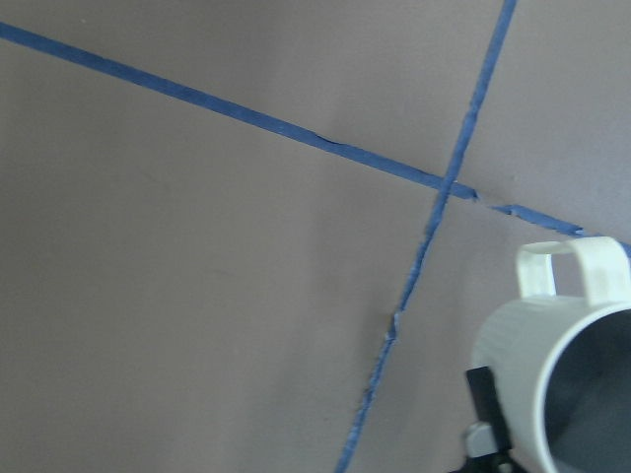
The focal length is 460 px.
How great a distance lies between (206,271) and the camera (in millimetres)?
340

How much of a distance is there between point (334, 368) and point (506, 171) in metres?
0.204

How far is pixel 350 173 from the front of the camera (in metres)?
0.343

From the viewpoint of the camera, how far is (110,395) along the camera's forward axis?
0.343 metres

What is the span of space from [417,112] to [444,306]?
153mm

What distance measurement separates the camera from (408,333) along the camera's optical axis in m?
0.366

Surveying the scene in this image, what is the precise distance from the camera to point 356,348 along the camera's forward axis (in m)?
0.362

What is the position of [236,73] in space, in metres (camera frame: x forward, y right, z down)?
(0.323, -0.056, -0.117)

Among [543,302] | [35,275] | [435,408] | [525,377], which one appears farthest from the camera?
[435,408]

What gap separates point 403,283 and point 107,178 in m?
0.231

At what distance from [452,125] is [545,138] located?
78mm

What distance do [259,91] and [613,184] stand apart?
0.293 m

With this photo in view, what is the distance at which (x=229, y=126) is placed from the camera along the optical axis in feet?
1.075

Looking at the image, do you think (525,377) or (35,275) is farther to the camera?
(35,275)

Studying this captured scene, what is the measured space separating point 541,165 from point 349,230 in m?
0.162

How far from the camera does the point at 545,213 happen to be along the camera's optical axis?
1.206 ft

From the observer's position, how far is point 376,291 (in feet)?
1.175

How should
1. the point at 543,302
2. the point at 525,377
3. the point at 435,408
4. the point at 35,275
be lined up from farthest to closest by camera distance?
the point at 435,408 > the point at 35,275 > the point at 543,302 > the point at 525,377

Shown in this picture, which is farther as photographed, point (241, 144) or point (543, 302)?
point (241, 144)

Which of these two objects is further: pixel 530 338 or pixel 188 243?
pixel 188 243

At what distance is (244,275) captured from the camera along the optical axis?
13.52 inches

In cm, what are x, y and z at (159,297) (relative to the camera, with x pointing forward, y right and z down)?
(33.8, -11.5, 4.3)

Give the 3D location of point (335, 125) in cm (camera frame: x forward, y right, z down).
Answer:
(33.7, 1.5, -8.3)
